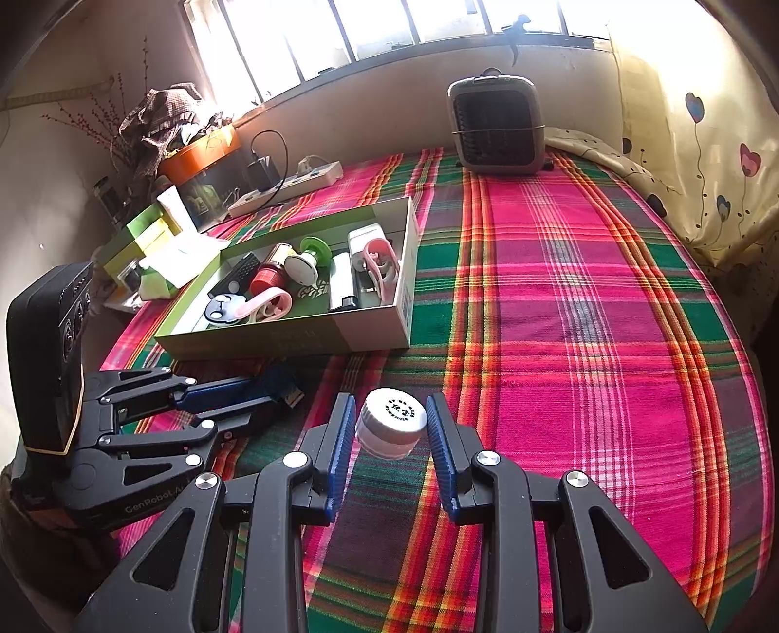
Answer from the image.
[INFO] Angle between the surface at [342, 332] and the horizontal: 88°
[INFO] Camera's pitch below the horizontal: 42°
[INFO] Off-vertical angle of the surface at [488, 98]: 7°
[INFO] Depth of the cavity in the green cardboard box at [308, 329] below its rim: 34 mm
